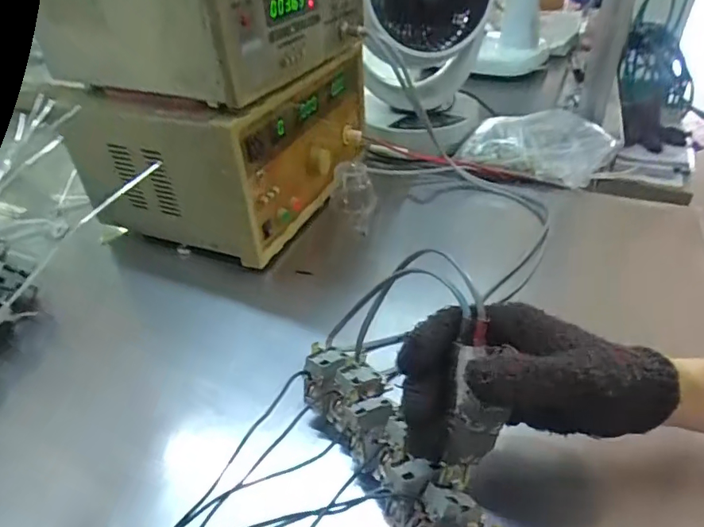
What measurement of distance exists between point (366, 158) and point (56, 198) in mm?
449

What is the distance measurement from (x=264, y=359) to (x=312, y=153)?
263 mm

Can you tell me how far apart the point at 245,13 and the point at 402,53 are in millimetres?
266

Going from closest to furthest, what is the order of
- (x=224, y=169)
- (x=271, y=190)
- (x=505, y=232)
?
(x=224, y=169) → (x=271, y=190) → (x=505, y=232)

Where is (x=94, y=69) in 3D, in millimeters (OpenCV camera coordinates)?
(-264, -199, 505)

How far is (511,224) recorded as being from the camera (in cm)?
67.6

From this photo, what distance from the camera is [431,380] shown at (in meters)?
0.284

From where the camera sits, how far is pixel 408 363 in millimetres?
280

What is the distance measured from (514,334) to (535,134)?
0.523m

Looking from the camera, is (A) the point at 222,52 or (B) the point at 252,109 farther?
(B) the point at 252,109

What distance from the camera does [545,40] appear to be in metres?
1.135

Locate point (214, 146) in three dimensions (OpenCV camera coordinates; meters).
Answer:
(-0.130, -0.111, 0.468)

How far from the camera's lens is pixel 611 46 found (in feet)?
2.631

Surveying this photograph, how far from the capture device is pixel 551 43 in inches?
46.80

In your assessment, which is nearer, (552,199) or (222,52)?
(222,52)

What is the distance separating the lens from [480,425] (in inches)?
11.18

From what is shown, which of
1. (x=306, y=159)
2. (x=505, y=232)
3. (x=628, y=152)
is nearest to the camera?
(x=306, y=159)

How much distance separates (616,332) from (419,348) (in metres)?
0.601

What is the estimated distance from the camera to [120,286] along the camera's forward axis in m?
0.533

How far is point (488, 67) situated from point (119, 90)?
29.71 inches

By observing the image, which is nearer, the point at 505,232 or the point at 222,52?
the point at 222,52

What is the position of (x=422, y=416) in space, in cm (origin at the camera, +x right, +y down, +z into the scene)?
(4.0, 8.8, 28.3)

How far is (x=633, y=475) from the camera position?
378 millimetres
